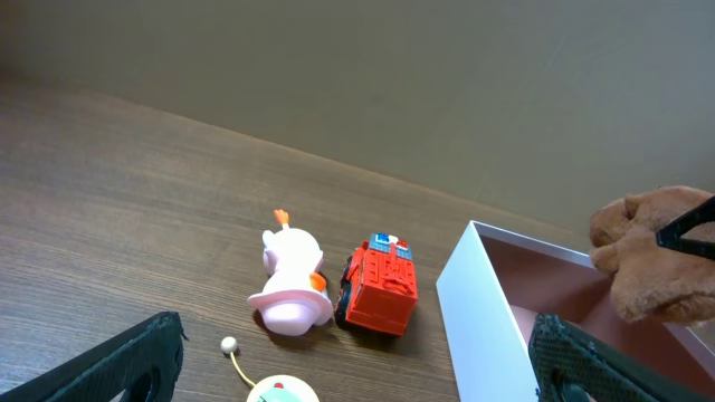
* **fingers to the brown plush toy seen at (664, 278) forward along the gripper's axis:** 0.148 metres
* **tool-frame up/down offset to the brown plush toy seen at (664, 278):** 0.100 metres down
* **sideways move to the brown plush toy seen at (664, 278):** 0.232 metres to the right
